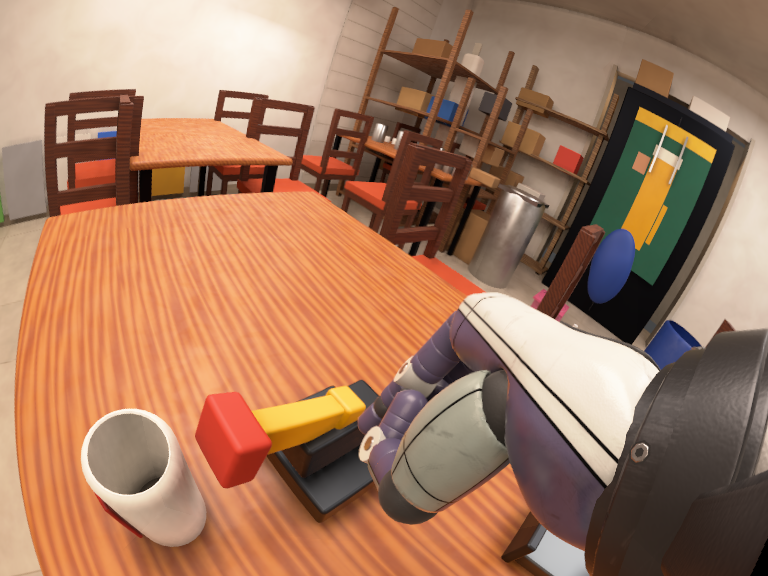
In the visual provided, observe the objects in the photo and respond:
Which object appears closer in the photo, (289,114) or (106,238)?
(106,238)

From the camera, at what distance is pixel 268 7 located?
185.6cm

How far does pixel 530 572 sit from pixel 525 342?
327 mm

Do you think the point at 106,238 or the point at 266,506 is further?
the point at 106,238

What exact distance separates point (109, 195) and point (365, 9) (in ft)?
9.81

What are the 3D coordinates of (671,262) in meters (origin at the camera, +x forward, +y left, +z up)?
(2.146, -2.645, 0.235)

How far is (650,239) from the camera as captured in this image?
2.23m

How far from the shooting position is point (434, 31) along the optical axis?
3.09 metres

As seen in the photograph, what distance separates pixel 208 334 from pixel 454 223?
2656mm

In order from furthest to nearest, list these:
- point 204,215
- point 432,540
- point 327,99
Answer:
point 327,99 → point 204,215 → point 432,540

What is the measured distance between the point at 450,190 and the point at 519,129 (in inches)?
98.13

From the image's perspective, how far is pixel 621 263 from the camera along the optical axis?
2019mm

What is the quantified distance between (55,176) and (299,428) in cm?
128.0

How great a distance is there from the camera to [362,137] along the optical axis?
8.000 feet

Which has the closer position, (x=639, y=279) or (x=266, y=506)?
(x=266, y=506)

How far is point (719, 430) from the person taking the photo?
23 millimetres

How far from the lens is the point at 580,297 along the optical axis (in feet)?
9.40

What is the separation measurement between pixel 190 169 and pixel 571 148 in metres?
3.82

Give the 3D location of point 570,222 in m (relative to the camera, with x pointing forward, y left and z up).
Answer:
(4.241, -2.798, 0.983)

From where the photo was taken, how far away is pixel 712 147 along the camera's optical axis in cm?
160.5

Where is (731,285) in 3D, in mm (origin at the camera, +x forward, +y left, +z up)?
(1923, -3538, 25)

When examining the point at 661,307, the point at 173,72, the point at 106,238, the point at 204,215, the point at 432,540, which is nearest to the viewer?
the point at 432,540

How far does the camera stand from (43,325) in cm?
26.0
